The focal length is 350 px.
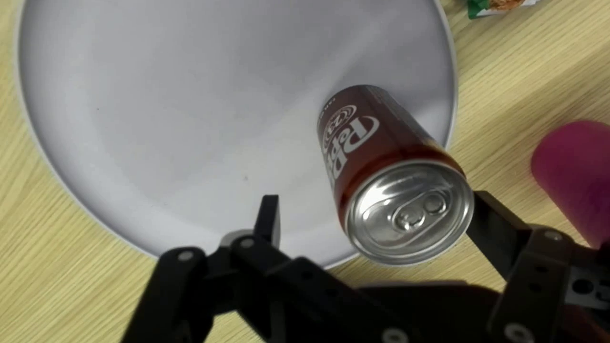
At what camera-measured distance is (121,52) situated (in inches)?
8.16

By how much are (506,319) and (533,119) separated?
0.703 ft

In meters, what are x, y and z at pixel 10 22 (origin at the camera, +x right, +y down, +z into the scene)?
(-0.172, -0.084, 0.201)

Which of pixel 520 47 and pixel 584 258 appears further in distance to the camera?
pixel 520 47

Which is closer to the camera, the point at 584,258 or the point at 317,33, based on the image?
the point at 584,258

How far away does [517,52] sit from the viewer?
0.716 ft

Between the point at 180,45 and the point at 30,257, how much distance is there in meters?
0.226

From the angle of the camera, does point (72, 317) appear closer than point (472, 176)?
No

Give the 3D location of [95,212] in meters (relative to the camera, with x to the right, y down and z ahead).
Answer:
(-0.152, 0.032, 0.248)

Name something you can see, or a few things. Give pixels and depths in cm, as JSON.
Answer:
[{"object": "Dr Pepper can", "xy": [376, 138], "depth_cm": 15.1}, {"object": "gray plate", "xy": [190, 119], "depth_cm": 22.9}]

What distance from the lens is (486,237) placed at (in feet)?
0.468

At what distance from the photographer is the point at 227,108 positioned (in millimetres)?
227

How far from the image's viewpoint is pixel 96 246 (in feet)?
0.925

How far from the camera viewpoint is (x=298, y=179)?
254 mm

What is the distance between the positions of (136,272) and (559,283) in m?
0.304

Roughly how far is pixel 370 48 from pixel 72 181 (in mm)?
216

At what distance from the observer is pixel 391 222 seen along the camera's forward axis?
14.2 cm

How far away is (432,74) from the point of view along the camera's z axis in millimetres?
215
